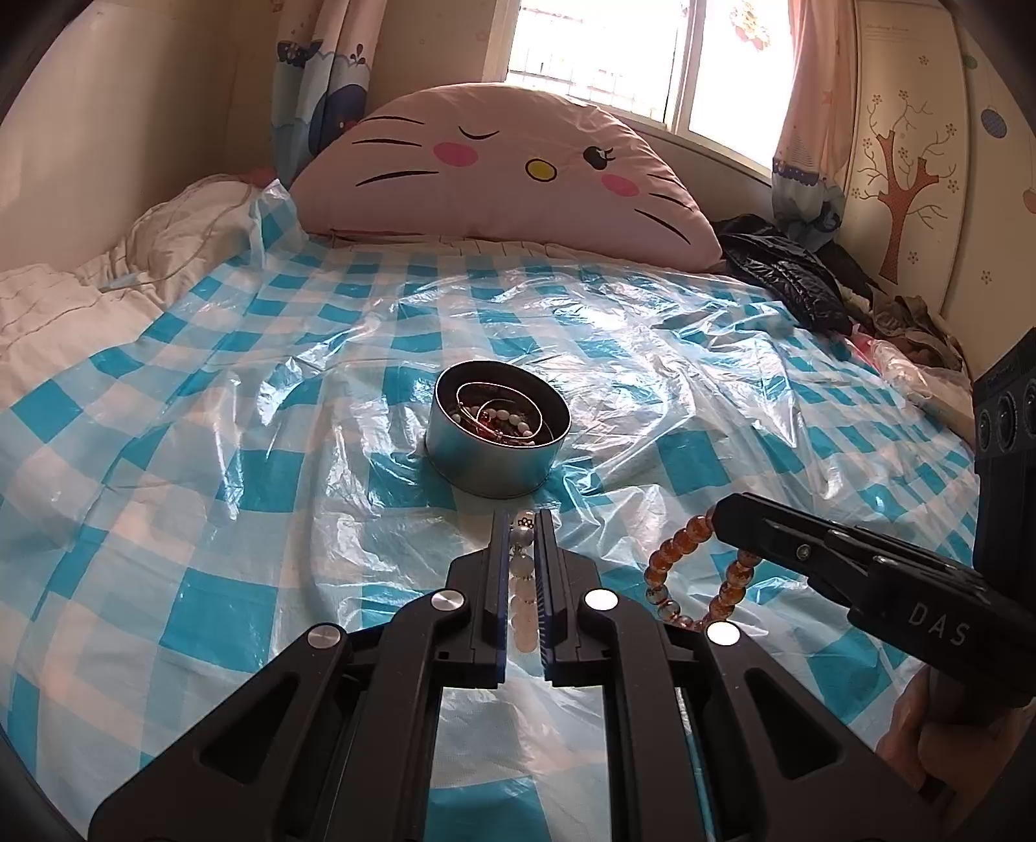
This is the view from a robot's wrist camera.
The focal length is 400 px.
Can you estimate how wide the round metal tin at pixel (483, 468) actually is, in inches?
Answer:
3.4 inches.
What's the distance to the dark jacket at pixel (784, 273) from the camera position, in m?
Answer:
0.843 meters.
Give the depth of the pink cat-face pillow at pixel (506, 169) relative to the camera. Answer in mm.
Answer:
762 millimeters.
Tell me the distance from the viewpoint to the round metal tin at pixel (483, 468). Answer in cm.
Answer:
25.3 centimeters.
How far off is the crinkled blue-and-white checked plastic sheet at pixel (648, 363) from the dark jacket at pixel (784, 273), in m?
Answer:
0.776 meters.
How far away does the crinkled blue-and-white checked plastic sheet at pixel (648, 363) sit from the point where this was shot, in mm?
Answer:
442 millimeters.
